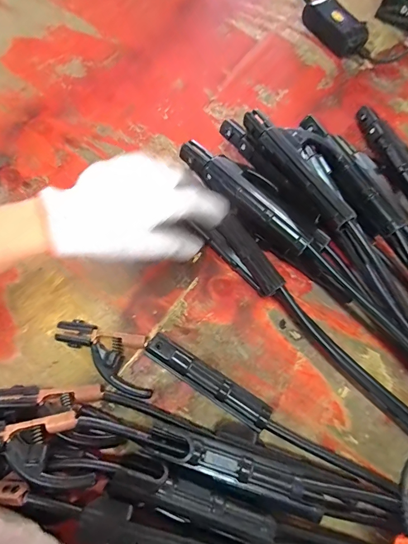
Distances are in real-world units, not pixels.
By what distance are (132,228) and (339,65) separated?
576 mm

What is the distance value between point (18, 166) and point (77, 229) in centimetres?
30.1

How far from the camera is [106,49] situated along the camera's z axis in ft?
2.065

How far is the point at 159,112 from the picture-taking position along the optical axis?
56.8 centimetres

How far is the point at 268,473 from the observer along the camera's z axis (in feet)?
1.074

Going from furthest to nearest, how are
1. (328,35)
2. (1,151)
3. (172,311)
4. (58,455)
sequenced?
(328,35) → (1,151) → (172,311) → (58,455)

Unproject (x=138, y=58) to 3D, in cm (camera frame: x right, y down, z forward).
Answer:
(-12.1, -39.1, 62.9)

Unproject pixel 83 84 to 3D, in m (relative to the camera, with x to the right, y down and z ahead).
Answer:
(-0.207, -0.322, 0.590)

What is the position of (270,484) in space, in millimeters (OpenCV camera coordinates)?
(63, 201, 324)

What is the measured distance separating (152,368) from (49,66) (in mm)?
563

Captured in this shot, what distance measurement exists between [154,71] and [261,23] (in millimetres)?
255

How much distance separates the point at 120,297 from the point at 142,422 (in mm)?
153

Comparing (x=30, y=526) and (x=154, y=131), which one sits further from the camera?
(x=154, y=131)

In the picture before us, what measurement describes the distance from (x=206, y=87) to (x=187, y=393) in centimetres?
50.2

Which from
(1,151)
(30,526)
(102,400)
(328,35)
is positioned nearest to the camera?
(30,526)

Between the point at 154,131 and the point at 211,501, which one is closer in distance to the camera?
the point at 211,501

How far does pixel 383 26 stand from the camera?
701mm

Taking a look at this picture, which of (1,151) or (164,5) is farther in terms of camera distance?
(164,5)

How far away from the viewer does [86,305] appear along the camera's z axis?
1.429 ft

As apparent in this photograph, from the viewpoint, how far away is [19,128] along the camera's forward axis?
1.784 ft

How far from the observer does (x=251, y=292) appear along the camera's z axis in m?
0.456

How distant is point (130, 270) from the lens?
17.91 inches

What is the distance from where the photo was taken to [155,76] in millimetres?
608
